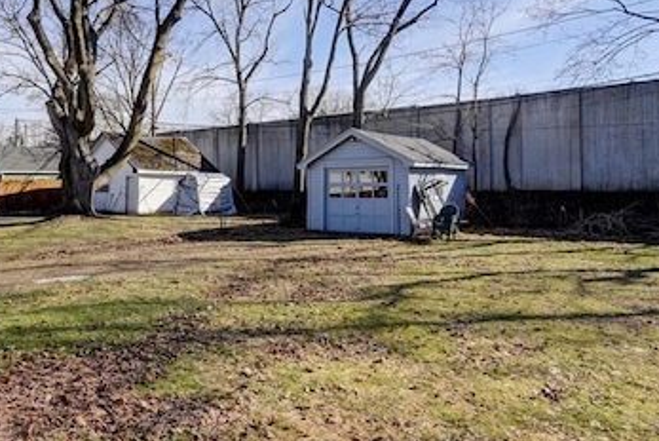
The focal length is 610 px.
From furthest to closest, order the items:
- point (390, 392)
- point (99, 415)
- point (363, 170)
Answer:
point (363, 170) > point (390, 392) > point (99, 415)

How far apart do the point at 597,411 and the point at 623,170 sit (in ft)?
50.0

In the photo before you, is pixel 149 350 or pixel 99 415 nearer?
pixel 99 415

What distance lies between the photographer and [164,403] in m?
4.38

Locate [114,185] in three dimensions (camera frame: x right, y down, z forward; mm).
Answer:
(-9488, -1560, 25918)

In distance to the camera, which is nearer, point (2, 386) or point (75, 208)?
point (2, 386)

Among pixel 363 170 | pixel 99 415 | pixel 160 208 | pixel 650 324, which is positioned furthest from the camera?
pixel 160 208

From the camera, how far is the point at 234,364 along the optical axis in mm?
5364

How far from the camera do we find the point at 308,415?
14.4 ft

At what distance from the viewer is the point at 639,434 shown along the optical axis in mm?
4394

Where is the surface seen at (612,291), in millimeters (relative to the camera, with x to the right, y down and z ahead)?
(4012, 992, 9185)

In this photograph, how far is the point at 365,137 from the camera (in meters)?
17.3

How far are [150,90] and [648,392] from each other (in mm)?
16493

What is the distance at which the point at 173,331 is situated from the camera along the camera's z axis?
629cm

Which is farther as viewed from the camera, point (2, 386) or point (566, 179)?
point (566, 179)

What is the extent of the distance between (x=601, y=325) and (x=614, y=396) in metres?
2.32

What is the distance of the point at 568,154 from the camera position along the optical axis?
63.6ft

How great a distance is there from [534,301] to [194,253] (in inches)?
281

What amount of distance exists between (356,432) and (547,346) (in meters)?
2.96

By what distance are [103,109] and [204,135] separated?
8.45 m

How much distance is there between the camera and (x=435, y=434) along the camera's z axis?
13.8ft

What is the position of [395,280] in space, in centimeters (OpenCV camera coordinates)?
(100, 91, 963)

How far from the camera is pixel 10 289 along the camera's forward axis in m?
8.02
